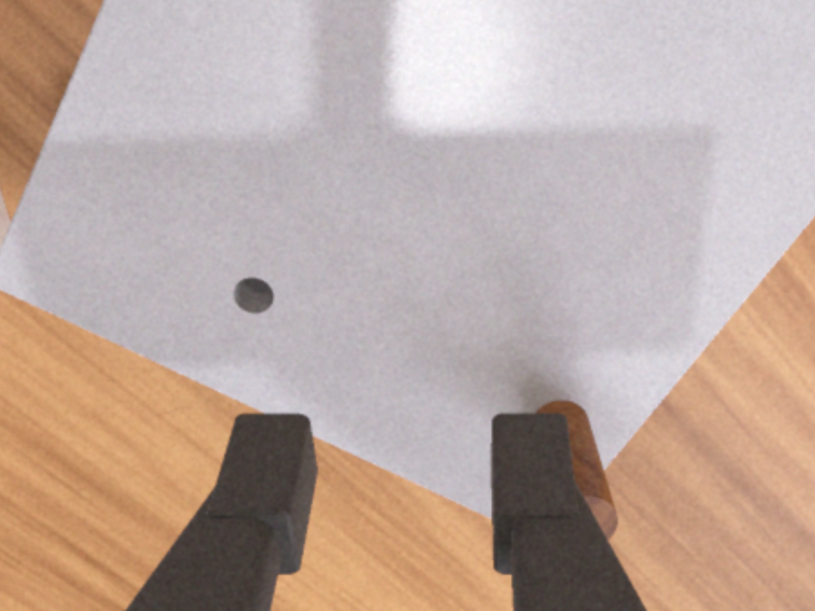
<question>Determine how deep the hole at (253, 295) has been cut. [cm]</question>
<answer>approx. 1 centimeter</answer>
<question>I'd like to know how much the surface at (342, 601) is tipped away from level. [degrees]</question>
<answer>approx. 0°</answer>
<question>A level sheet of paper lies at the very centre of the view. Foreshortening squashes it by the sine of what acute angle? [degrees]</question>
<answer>approx. 64°</answer>
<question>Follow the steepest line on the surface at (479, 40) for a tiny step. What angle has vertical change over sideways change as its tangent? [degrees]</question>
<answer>approx. 0°</answer>
